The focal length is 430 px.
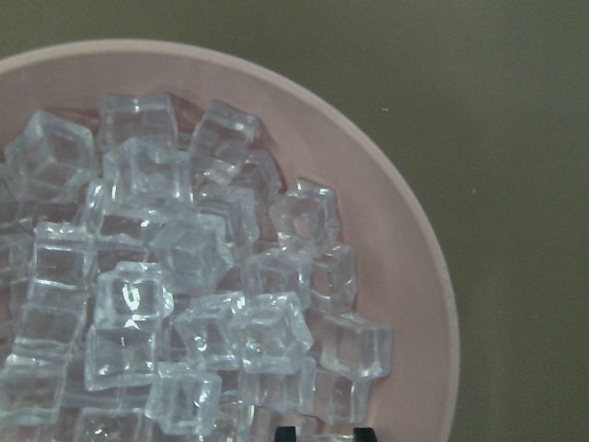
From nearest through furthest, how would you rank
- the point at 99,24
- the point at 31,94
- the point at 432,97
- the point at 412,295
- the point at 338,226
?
the point at 31,94, the point at 412,295, the point at 338,226, the point at 99,24, the point at 432,97

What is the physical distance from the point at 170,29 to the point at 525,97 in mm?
199

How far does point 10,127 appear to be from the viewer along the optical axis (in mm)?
141

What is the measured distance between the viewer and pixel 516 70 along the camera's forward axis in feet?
0.80

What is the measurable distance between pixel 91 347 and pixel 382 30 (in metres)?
0.21

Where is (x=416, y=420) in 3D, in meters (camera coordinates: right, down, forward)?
(0.044, 0.072, 0.157)

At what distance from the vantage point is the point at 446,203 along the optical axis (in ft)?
0.79

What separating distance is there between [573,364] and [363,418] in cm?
16.6

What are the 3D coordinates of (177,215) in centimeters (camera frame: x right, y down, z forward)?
(-4.2, -0.3, 15.2)

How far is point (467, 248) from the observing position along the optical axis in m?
0.24

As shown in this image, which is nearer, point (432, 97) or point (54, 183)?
point (54, 183)

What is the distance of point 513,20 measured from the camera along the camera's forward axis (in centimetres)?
24.3

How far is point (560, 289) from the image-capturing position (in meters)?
0.26

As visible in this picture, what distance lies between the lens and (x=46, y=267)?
0.16 m

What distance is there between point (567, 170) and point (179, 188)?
0.23 meters

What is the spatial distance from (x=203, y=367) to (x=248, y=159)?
82mm

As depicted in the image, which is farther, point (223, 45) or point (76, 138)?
point (223, 45)

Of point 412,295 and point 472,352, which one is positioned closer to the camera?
point 412,295

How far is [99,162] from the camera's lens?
0.15 m

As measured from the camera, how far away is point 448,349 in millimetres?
139

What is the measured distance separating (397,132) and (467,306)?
10.8 cm

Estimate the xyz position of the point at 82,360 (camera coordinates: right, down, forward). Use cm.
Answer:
(-8.0, 5.2, 16.2)

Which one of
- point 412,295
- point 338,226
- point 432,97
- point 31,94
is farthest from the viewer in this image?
point 432,97
